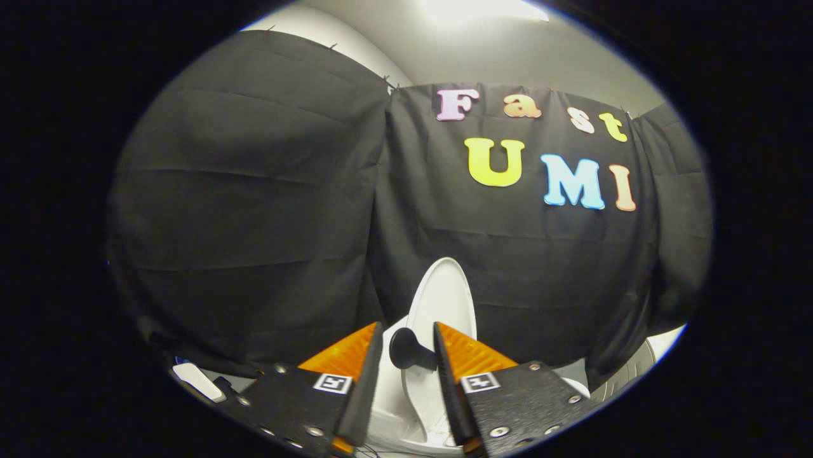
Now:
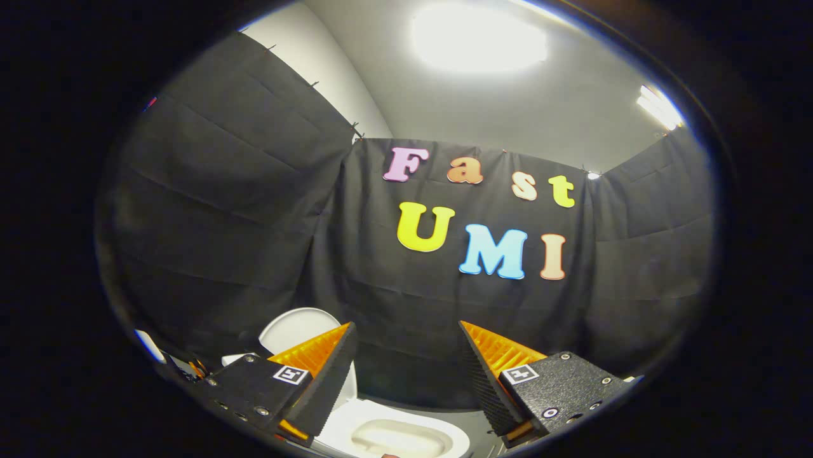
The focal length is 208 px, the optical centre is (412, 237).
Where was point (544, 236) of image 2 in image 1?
[611, 167]
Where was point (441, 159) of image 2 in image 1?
[493, 97]
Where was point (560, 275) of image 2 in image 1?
[632, 206]
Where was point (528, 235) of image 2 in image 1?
[599, 165]
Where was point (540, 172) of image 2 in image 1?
[589, 109]
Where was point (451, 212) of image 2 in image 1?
[520, 145]
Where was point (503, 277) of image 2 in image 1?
[587, 207]
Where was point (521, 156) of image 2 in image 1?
[567, 94]
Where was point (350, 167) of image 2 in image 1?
[397, 114]
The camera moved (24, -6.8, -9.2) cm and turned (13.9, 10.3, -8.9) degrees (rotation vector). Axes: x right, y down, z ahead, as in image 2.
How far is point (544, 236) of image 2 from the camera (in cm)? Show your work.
Match in image 1: (611, 167)
Lens distortion: too large to triangulate
Depth by eye: about 104.9 cm
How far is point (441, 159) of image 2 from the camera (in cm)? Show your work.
Match in image 1: (493, 97)
Lens distortion: too large to triangulate
Depth by eye: about 140.0 cm
